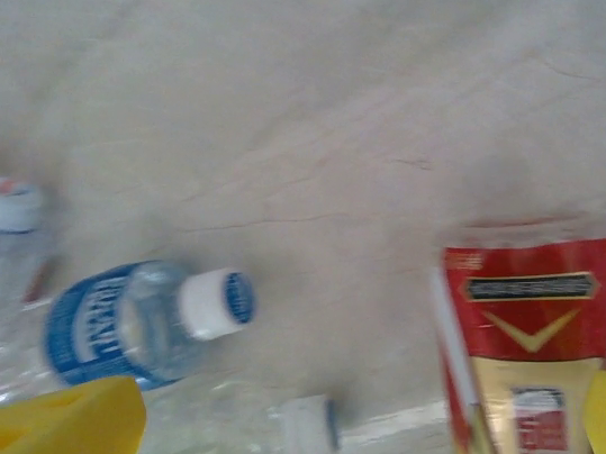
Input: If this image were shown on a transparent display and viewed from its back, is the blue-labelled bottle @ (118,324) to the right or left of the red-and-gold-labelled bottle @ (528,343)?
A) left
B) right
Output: B)
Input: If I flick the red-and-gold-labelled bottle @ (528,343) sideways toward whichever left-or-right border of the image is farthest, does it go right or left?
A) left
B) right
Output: A)
